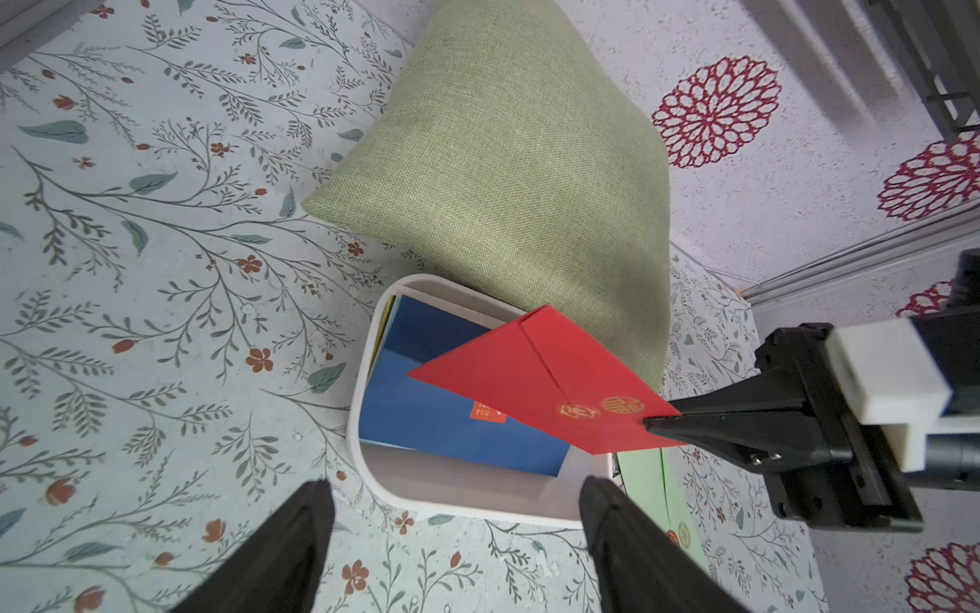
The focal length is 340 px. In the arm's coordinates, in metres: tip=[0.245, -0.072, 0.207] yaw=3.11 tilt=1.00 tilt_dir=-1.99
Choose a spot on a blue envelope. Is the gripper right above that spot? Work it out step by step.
Blue envelope: pixel (434, 419)
Going straight down, the gripper lands at: (330, 480)
Offset right in the image ≈ 0.063 m
Offset up in the image ≈ 0.040 m
Image right, in the arm's axes = (cos(yaw), sin(yaw)) = (cos(3.11), sin(3.11)) = (-1.000, 0.032)
Image up, in the arm's axes = (-sin(yaw), cos(yaw)) = (-0.032, -1.000)
Move = offset right * image right + offset up * image up = 0.063 * (-1.000, 0.032) + 0.040 * (-0.032, -1.000) = (-0.064, -0.038) m
Target = tip + move = (0.245, -0.072) + (-0.064, -0.038) = (0.181, -0.110) m
Length of the move = sqrt((-0.064)^2 + (-0.038)^2) = 0.074 m
Lined up (within 0.02 m)? 0.074 >= 0.02, so no
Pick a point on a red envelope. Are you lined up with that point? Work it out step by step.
Red envelope: pixel (530, 383)
Going straight down, the gripper lands at: (330, 480)
Offset right in the image ≈ 0.074 m
Offset up in the image ≈ 0.048 m
Image right, in the arm's axes = (cos(yaw), sin(yaw)) = (cos(3.11), sin(3.11)) = (-1.000, 0.032)
Image up, in the arm's axes = (-sin(yaw), cos(yaw)) = (-0.032, -1.000)
Move = offset right * image right + offset up * image up = 0.074 * (-1.000, 0.032) + 0.048 * (-0.032, -1.000) = (-0.076, -0.046) m
Target = tip + move = (0.245, -0.072) + (-0.076, -0.046) = (0.169, -0.118) m
Length of the move = sqrt((-0.076)^2 + (-0.046)^2) = 0.089 m
Lined up (within 0.02 m)? 0.089 >= 0.02, so no
